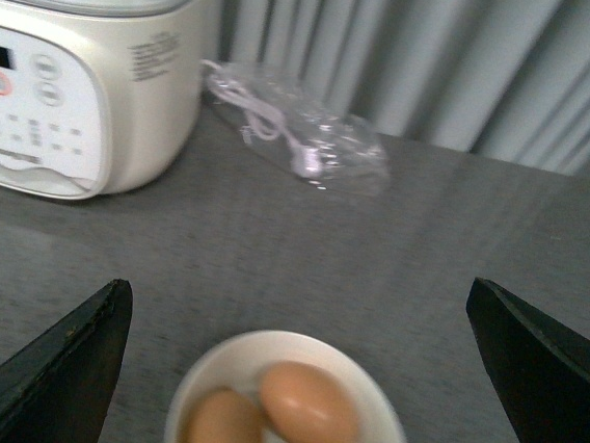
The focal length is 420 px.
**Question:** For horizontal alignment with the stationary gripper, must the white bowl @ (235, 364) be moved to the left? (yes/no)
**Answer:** No.

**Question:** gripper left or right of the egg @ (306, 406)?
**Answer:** Left.

